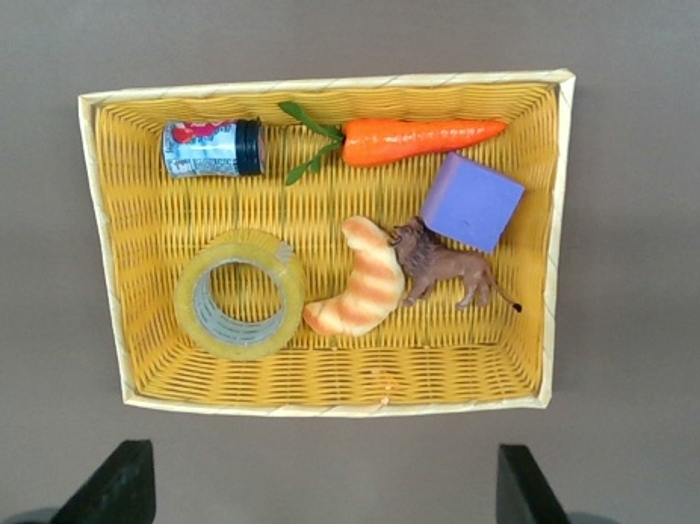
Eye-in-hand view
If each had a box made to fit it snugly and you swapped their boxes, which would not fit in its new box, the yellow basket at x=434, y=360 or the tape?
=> the yellow basket
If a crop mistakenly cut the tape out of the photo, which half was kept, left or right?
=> right
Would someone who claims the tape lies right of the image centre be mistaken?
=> yes
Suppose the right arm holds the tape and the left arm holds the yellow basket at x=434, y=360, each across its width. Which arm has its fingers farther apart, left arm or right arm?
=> left arm
